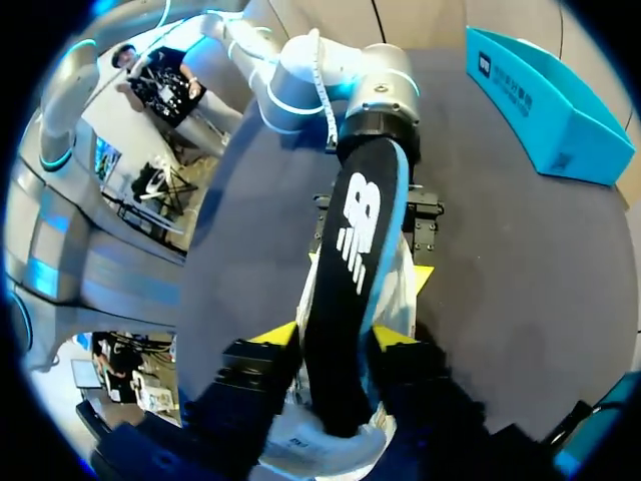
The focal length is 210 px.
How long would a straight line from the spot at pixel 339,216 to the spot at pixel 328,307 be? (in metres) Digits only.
0.052

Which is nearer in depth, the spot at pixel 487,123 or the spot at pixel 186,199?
spot at pixel 487,123

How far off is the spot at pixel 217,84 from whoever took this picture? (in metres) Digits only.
1.119

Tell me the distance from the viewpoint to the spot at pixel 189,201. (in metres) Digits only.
1.810

